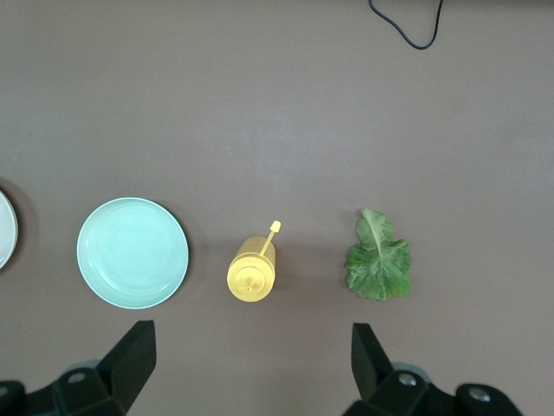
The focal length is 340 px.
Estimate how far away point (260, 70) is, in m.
0.58
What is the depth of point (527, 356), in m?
0.60
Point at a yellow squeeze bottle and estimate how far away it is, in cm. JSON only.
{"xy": [251, 276], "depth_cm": 42.8}
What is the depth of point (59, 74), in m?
0.59
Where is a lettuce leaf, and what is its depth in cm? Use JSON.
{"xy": [377, 262], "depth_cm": 57.3}
